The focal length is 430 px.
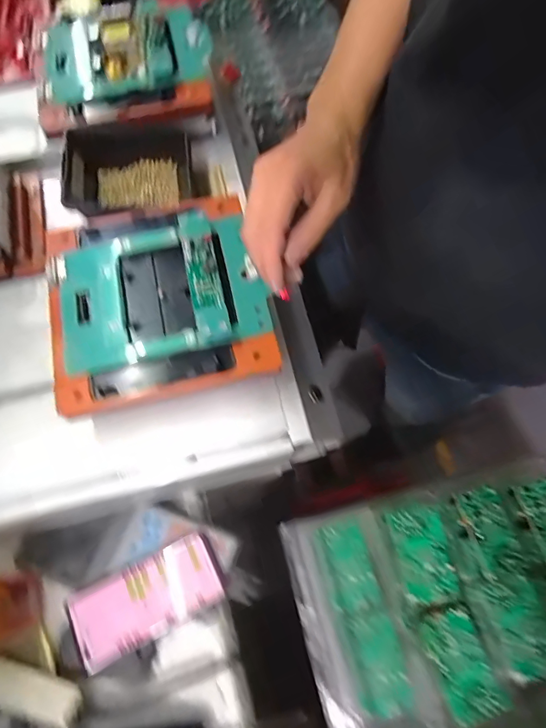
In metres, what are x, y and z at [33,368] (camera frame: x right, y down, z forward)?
(-0.244, 0.005, 0.441)

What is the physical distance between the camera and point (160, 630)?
469 millimetres

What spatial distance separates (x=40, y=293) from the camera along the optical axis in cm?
45.1

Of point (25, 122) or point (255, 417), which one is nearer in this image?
point (255, 417)

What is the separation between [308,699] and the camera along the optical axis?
72.6 centimetres

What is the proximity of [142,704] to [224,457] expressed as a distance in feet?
0.928

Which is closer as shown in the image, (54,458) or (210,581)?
(54,458)

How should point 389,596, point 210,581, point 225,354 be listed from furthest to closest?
1. point 389,596
2. point 210,581
3. point 225,354

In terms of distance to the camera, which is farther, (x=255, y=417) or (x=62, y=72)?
(x=62, y=72)

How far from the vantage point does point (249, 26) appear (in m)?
1.006

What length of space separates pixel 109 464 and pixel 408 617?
0.376 meters

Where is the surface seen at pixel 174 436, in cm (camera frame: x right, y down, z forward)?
(-9.6, 7.0, 42.1)

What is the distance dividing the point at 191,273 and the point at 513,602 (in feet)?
1.677

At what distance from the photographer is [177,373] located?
39.1cm

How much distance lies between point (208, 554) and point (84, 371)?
0.259m

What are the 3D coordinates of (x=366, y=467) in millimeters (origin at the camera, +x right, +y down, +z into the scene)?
(255, 282, 1176)

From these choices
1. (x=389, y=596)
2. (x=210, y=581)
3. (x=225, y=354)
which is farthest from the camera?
(x=389, y=596)

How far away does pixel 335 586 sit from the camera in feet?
1.715

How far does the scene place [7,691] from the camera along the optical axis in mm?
435

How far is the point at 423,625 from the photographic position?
1.602ft

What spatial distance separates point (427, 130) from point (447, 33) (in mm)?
56

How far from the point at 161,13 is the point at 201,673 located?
2.551ft

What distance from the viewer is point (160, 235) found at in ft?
1.396
